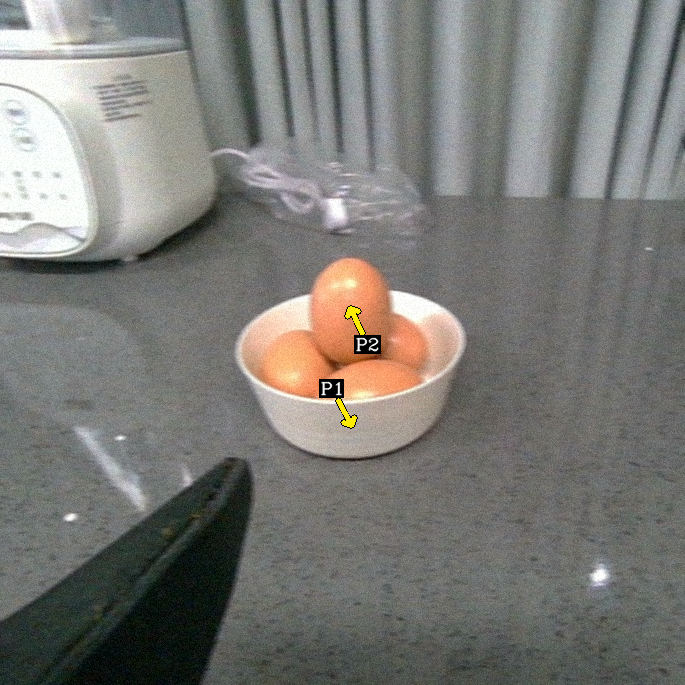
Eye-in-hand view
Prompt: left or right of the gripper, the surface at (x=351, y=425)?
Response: Left.

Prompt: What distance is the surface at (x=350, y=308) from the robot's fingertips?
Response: 19.2 cm.

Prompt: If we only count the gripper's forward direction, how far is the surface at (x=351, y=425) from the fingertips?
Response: 13.5 cm.

